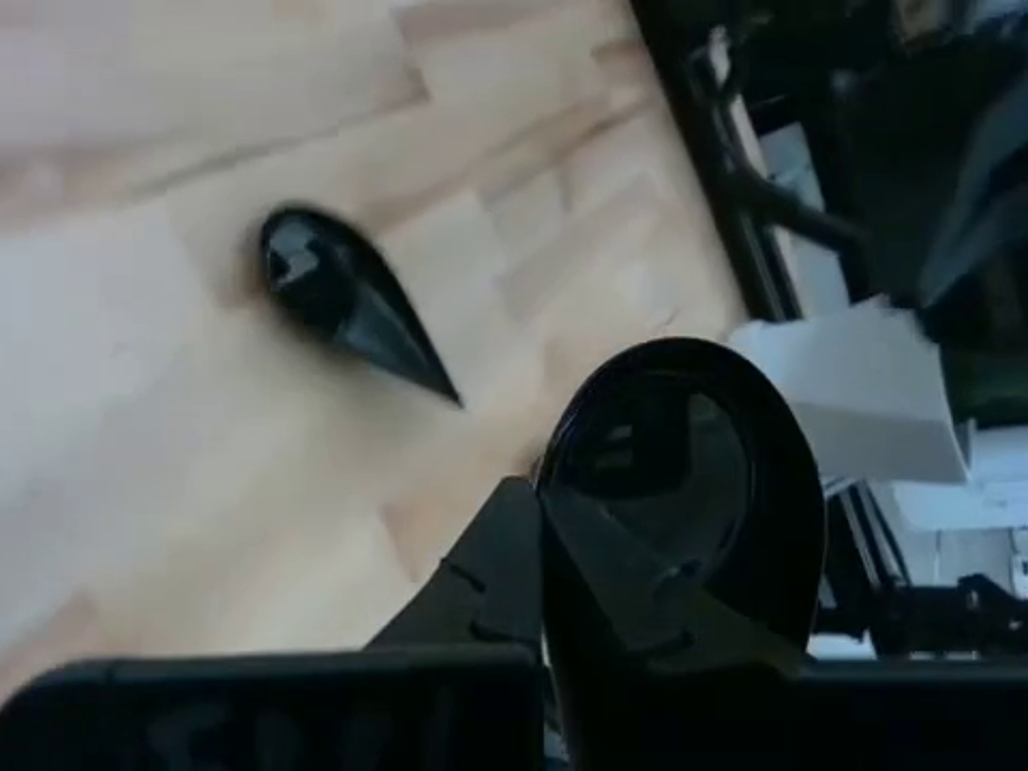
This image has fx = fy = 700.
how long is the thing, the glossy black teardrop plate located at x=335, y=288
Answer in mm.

74 mm.

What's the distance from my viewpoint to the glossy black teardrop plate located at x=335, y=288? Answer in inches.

9.8 in.

